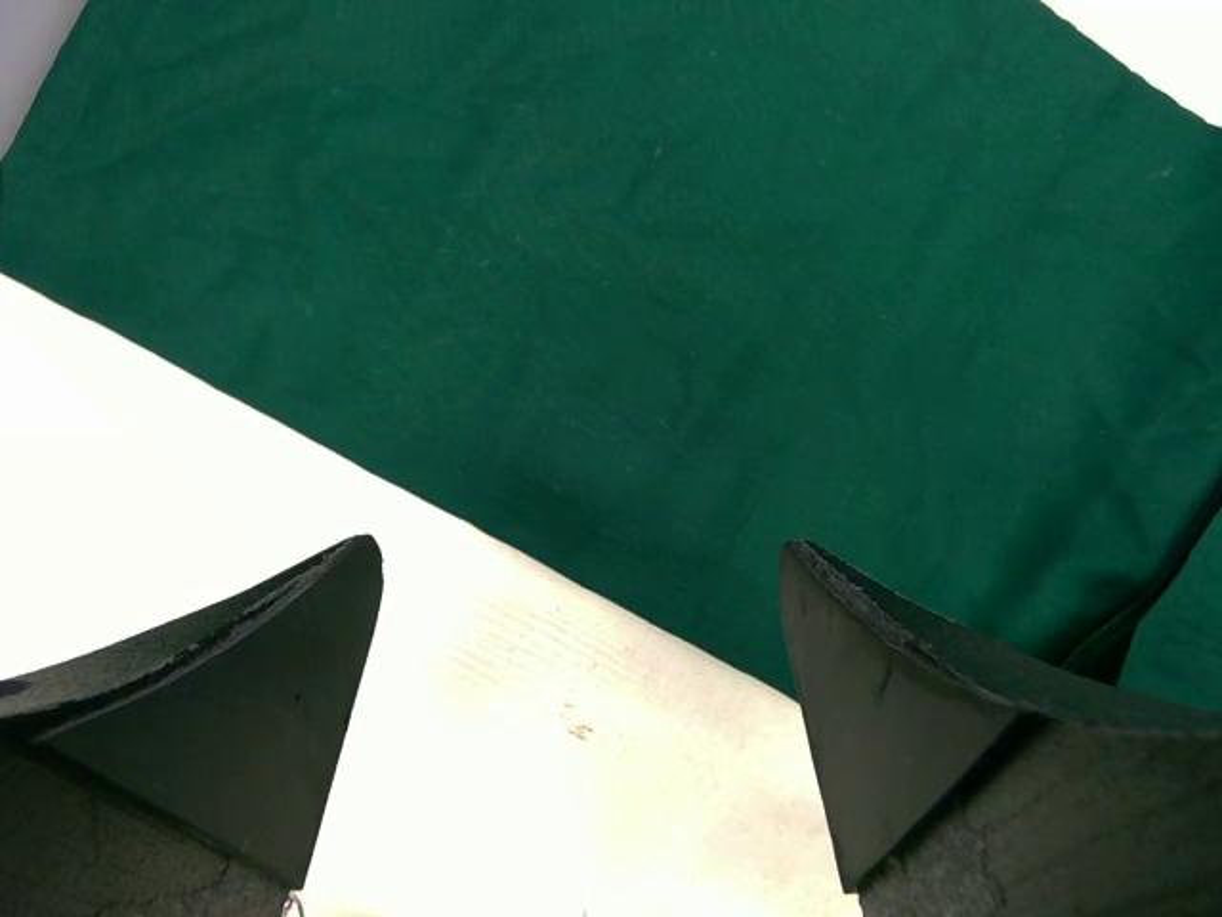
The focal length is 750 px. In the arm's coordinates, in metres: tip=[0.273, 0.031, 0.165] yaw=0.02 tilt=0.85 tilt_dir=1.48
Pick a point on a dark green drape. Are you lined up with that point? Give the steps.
Dark green drape: pixel (673, 287)
Going straight down, the gripper lands at: (551, 492)
Error right in the picture ≈ 0.048 m
Error up in the picture ≈ 0.082 m
Picture right, in the arm's axes = (cos(yaw), sin(yaw)) = (cos(0.02), sin(0.02)) = (1.000, 0.020)
Picture up, in the arm's axes = (-sin(yaw), cos(yaw)) = (-0.020, 1.000)
Move = error right × picture right + error up × picture up = 0.048 × (1.000, 0.020) + 0.082 × (-0.020, 1.000) = (0.046, 0.083) m
New position = tip + move = (0.273, 0.031) + (0.046, 0.083) = (0.319, 0.114) m
Length of the move = √(0.046² + 0.083²) = 0.095 m
Lined up (within 0.02 m)? 0.095 ≥ 0.02, so no
